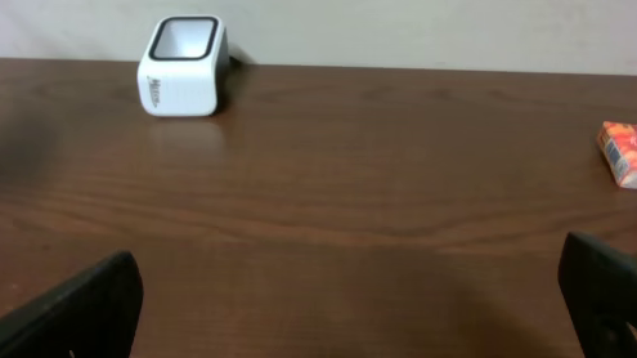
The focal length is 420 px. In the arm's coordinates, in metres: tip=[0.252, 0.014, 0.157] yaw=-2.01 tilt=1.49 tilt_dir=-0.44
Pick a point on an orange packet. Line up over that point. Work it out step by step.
Orange packet: pixel (627, 141)
Going straight down, the gripper lands: below the image
Gap right in the image: about 0.276 m
Gap up in the image: about 0.278 m
Image right, in the arm's axes = (cos(yaw), sin(yaw)) = (cos(-2.01), sin(-2.01)) = (-0.425, -0.905)
Image up, in the arm's axes = (-sin(yaw), cos(yaw)) = (0.905, -0.425)
Move = gap right * image right + gap up * image up = 0.276 * (-0.425, -0.905) + 0.278 * (0.905, -0.425) = (0.134, -0.368) m
New position = tip + move = (0.252, 0.014) + (0.134, -0.368) = (0.386, -0.354) m
Length of the move = sqrt(0.134^2 + (-0.368)^2) = 0.392 m
Lined up already (within 0.02 m)? 0.392 >= 0.02, so no
